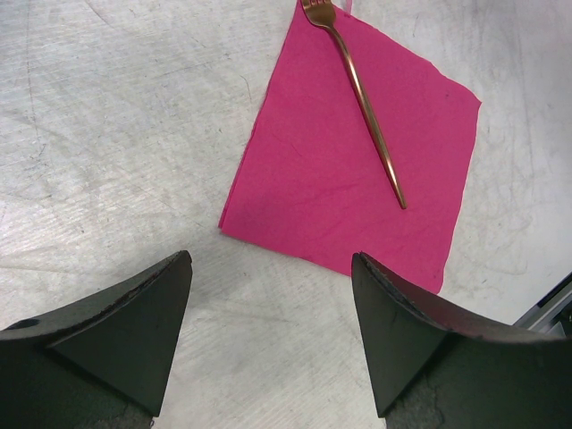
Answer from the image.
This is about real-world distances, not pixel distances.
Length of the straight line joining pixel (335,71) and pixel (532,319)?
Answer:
approx. 31.0 cm
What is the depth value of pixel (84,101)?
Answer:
approx. 20.8 cm
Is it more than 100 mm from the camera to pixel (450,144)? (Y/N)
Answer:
Y
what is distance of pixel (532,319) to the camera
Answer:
approx. 34.9 cm
